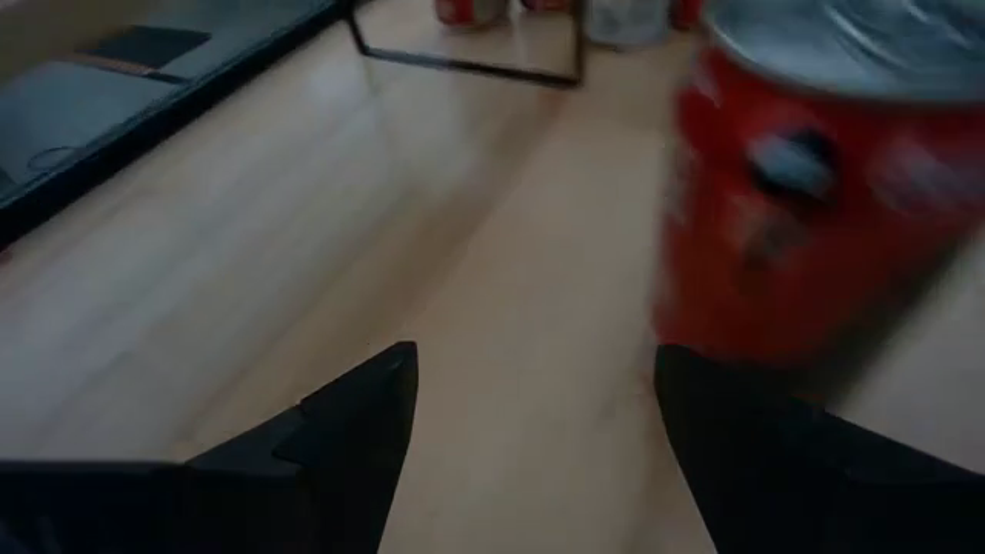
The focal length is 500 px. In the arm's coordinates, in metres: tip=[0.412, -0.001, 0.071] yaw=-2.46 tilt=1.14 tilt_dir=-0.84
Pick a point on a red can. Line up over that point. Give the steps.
Red can: pixel (828, 190)
Where the gripper would land: (554, 497)
Error right in the image ~ 0.061 m
Error up in the image ~ 0.020 m
Image right, in the arm's axes = (cos(yaw), sin(yaw)) = (cos(-2.46), sin(-2.46)) = (-0.777, -0.630)
Image up, in the arm's axes = (-sin(yaw), cos(yaw)) = (0.630, -0.777)
Move = error right * image right + error up * image up = 0.061 * (-0.777, -0.630) + 0.020 * (0.630, -0.777) = (-0.035, -0.054) m
Target = tip + move = (0.412, -0.001) + (-0.035, -0.054) = (0.377, -0.055) m
Distance to move = sqrt((-0.035)**2 + (-0.054)**2) = 0.064 m
Lined up before the move (within 0.02 m)? 0.064 >= 0.02, so no
